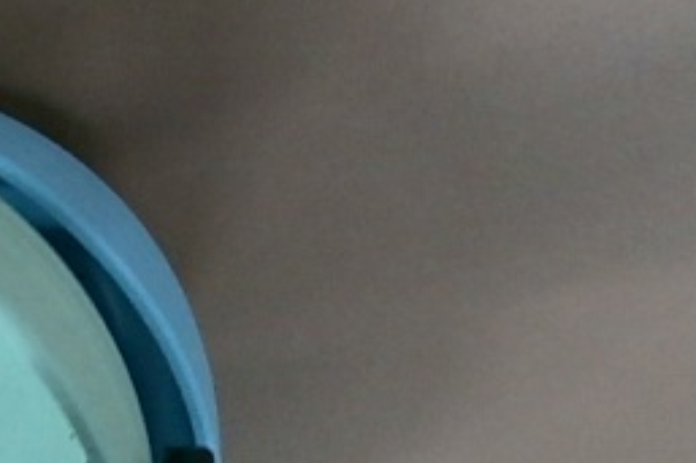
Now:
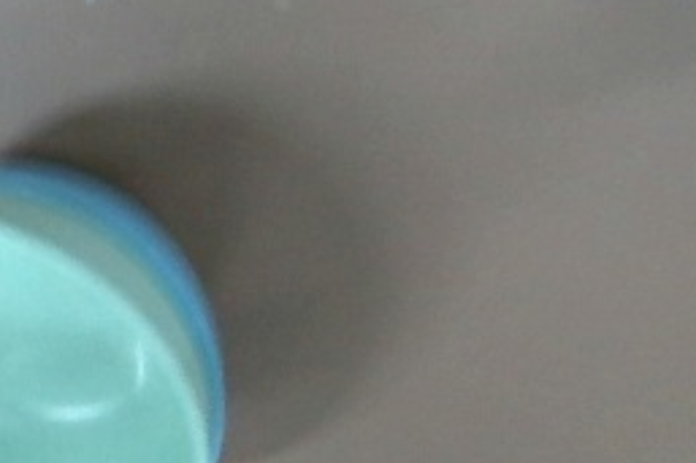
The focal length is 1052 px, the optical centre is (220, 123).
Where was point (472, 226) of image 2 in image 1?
[607, 191]
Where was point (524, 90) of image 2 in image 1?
out of view
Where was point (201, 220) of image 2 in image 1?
[175, 189]
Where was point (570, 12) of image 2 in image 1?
out of view
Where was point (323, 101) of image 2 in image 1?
out of view
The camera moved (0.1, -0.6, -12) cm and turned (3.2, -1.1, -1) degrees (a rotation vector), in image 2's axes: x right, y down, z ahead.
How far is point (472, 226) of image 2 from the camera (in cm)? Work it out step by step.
Same point in image 1: (607, 191)
Lens distortion: small
Without the rotation = (607, 191) rotated by (-3.2, 1.1, 1) degrees = (630, 258)
Shift in x = 630 - 472 = 158 px
Pixels from centre = 630 - 220 = 410 px
Depth = (focal length × move right - pixels from centre × move ahead) / shift = (1052 × 0.1 - 410 × (-12)) / 158 = (105.2 - (-4920)) / 158 = 5025.2 / 158 = 31.8 cm
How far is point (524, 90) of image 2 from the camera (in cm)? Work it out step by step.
Same point in image 1: out of view, so can't triangulate
Depth by eye ≈ 29.9 cm
